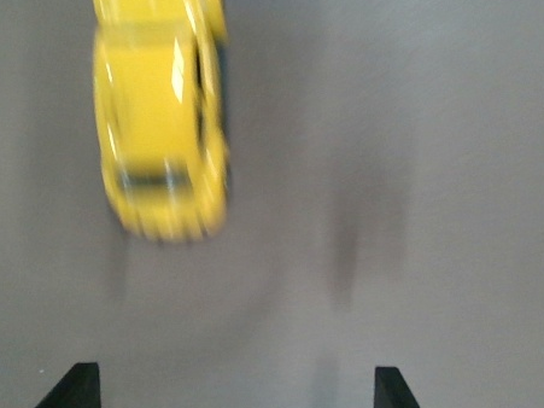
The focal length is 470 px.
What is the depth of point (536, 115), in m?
0.185
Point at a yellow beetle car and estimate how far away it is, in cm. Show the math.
Pixel: (161, 34)
Endpoints: (95, 93), (221, 91)
Apparent size = √((221 − 95)² + (93 − 91)²) = 126 px
Physical size ≈ 4.3 cm
Depth = focal length × physical size ÷ apparent size = 470 × 4.3 ÷ 126 = 16.0 cm
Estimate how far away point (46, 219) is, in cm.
19.5
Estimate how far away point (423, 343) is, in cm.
19.1
